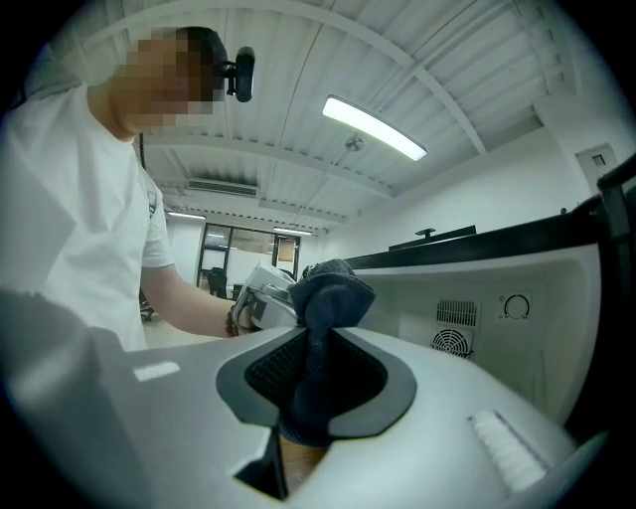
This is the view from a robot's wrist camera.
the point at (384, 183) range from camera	2626 millimetres
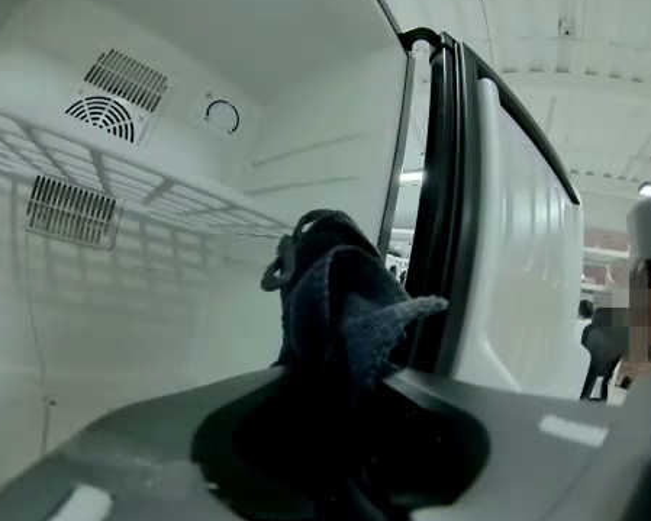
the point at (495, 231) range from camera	126 millimetres
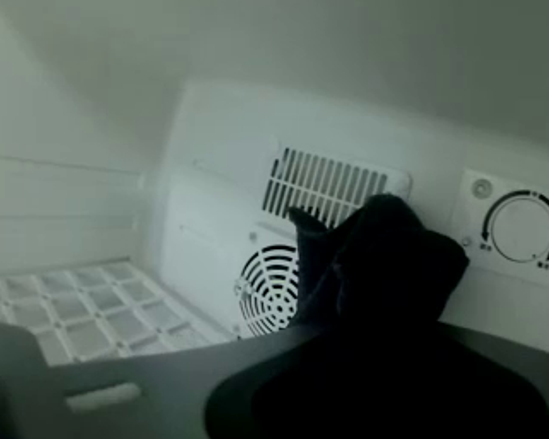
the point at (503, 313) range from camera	99 millimetres
